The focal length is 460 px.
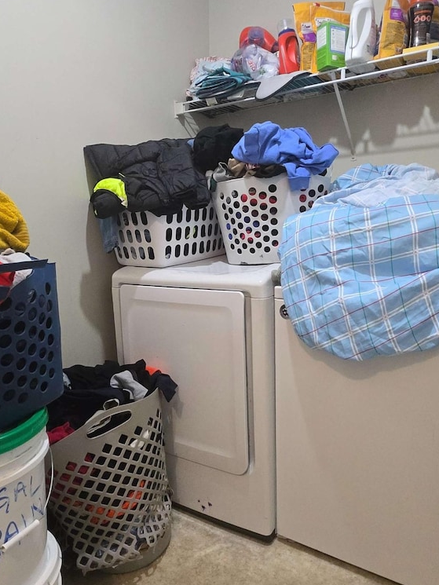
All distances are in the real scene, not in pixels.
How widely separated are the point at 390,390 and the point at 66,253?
105 cm

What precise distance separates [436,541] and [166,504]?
2.41ft

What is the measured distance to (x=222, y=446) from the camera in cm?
137

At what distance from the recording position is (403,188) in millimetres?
1181

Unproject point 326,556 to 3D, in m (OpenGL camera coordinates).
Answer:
(0.30, -0.75, -1.30)

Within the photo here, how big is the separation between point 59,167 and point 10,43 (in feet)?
1.14

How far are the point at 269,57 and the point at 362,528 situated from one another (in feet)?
5.16

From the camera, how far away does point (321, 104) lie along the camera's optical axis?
1781 millimetres

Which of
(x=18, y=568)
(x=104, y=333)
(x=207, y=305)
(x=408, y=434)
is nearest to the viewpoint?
(x=18, y=568)

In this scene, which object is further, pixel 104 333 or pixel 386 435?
pixel 104 333

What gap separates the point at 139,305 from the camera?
1.47m

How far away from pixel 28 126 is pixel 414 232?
3.61 ft

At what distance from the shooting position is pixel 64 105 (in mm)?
1437

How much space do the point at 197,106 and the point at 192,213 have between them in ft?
1.92

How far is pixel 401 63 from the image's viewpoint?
1486mm

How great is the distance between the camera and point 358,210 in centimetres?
109

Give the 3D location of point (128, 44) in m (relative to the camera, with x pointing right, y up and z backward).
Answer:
(-0.32, 0.87, -1.63)

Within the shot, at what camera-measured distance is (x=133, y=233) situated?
58.5 inches

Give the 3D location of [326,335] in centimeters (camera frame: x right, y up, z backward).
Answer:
(26, -10, -111)

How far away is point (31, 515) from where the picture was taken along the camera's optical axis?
35.4 inches

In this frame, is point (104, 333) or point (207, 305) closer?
point (207, 305)

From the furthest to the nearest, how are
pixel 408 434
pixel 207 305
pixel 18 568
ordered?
pixel 207 305 → pixel 408 434 → pixel 18 568

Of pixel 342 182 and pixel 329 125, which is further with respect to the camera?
pixel 329 125
